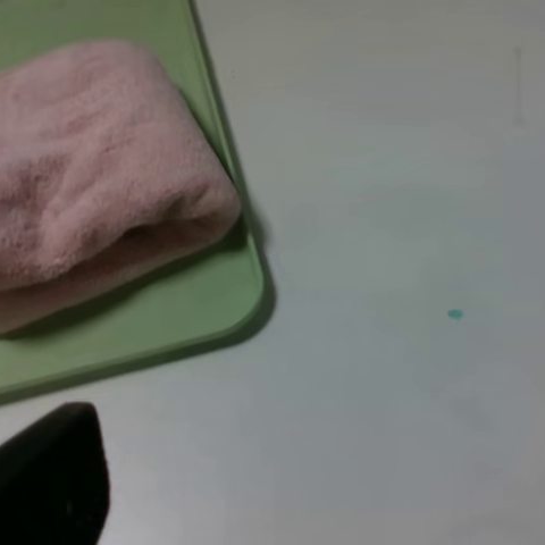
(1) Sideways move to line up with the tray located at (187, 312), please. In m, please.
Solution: left 0.098 meters
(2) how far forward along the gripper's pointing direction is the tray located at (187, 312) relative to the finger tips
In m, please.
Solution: 0.237 meters
